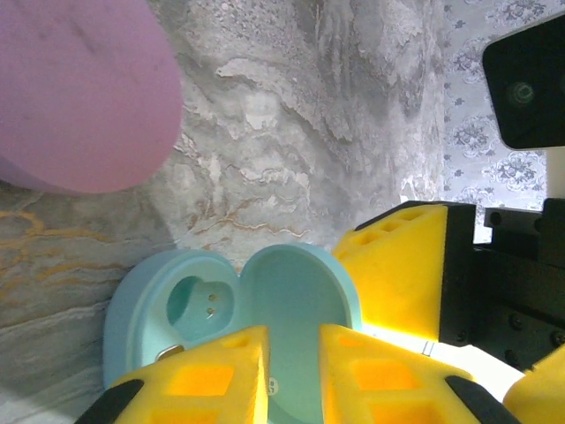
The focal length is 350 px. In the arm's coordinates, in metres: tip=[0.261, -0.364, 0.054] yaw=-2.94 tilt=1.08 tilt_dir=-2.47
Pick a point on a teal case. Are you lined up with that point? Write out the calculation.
Teal case: at (177, 305)
Where the gripper would land, going straight down: (230, 327)
Offset right in the image ≈ -0.014 m
Offset up in the image ≈ 0.009 m
Image right, in the arm's axes = (cos(yaw), sin(yaw)) = (cos(-2.94), sin(-2.94)) = (-0.980, -0.200)
Image up, in the arm's axes = (-sin(yaw), cos(yaw)) = (0.200, -0.980)
Move = offset right × image right + offset up × image up = -0.014 × (-0.980, -0.200) + 0.009 × (0.200, -0.980) = (0.016, -0.006) m
Target = tip + move = (0.261, -0.364) + (0.016, -0.006) = (0.277, -0.370) m
Distance to move = √(0.016² + (-0.006)²) = 0.017 m
Lined up (within 0.02 m)? 0.017 < 0.02, so yes
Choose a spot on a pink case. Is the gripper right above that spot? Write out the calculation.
Pink case: at (79, 88)
Where the gripper would land, going straight down: (230, 327)
Offset right in the image ≈ -0.049 m
Offset up in the image ≈ 0.057 m
Image right, in the arm's axes = (cos(yaw), sin(yaw)) = (cos(-2.94), sin(-2.94)) = (-0.980, -0.200)
Image up, in the arm's axes = (-sin(yaw), cos(yaw)) = (0.200, -0.980)
Move = offset right × image right + offset up × image up = -0.049 × (-0.980, -0.200) + 0.057 × (0.200, -0.980) = (0.059, -0.046) m
Target = tip + move = (0.261, -0.364) + (0.059, -0.046) = (0.320, -0.410) m
Distance to move = √(0.059² + (-0.046)²) = 0.075 m
Lined up (within 0.02 m)? 0.075 ≥ 0.02, so no
